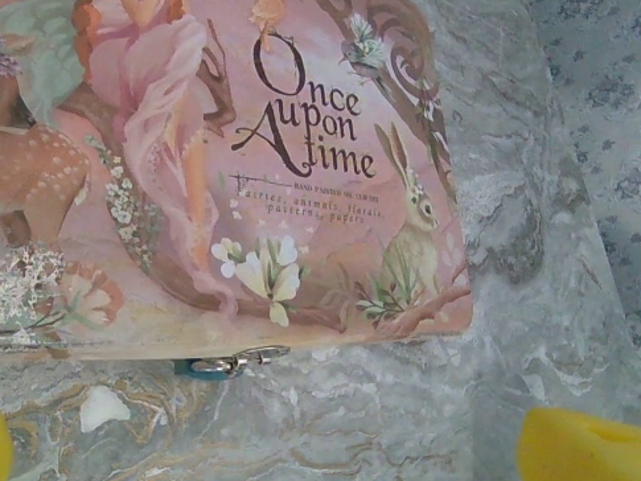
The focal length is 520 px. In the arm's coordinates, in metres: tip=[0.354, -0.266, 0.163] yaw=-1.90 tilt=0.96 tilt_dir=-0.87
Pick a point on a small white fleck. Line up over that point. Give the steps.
Small white fleck: at (105, 407)
Where the gripper would land: (46, 427)
Gap right in the picture ≈ 0.023 m
Gap up in the picture ≈ 0.008 m
Picture right, in the arm's axes = (cos(yaw), sin(yaw)) = (cos(-1.90), sin(-1.90)) = (-0.323, -0.946)
Picture up, in the arm's axes = (-sin(yaw), cos(yaw)) = (0.946, -0.323)
Move = gap right × picture right + gap up × picture up = 0.023 × (-0.323, -0.946) + 0.008 × (0.946, -0.323) = (0.000, -0.024) m
New position = tip + move = (0.354, -0.266) + (0.000, -0.024) = (0.354, -0.290) m
Distance to move = √(0.000² + (-0.024)²) = 0.024 m
Lined up before moving (within 0.02 m)? 0.024 ≥ 0.02, so no
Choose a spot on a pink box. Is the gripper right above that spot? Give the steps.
Pink box: at (157, 138)
Where the gripper would land: (46, 427)
Gap right in the picture ≈ 0.001 m
Gap up in the picture ≈ 0.088 m
Picture right, in the arm's axes = (cos(yaw), sin(yaw)) = (cos(-1.90), sin(-1.90)) = (-0.323, -0.946)
Picture up, in the arm's axes = (-sin(yaw), cos(yaw)) = (0.946, -0.323)
Move = gap right × picture right + gap up × picture up = 0.001 × (-0.323, -0.946) + 0.088 × (0.946, -0.323) = (0.083, -0.029) m
New position = tip + move = (0.354, -0.266) + (0.083, -0.029) = (0.437, -0.295) m
Distance to move = √(0.083² + (-0.029)²) = 0.088 m
Lined up (within 0.02 m)? 0.088 ≥ 0.02, so no
